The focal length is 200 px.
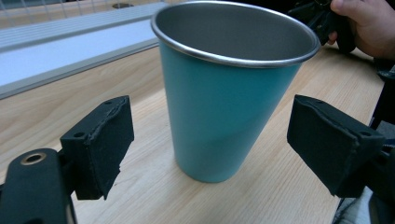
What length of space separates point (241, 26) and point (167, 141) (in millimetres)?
114

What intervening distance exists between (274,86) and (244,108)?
0.017 meters

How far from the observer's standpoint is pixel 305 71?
31.0 cm

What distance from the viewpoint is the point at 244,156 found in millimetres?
147

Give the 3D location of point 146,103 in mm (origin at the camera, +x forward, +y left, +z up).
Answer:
(223, 56, 10)

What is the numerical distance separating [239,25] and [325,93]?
0.651 ft

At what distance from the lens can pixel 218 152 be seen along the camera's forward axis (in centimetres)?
12.7

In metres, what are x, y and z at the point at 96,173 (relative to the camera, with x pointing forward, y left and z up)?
(0.071, 0.036, -0.021)

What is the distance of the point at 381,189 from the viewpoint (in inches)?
2.44

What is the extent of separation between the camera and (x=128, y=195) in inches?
5.77

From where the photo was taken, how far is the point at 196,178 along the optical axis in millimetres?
156

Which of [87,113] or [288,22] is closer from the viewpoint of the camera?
[288,22]

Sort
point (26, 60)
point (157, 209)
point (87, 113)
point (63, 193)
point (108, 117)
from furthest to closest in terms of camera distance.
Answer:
point (26, 60) → point (87, 113) → point (157, 209) → point (108, 117) → point (63, 193)

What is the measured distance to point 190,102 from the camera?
0.103 meters

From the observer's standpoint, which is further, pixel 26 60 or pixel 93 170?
pixel 26 60

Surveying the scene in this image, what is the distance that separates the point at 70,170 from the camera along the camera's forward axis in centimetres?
6.7

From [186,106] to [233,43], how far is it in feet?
0.212
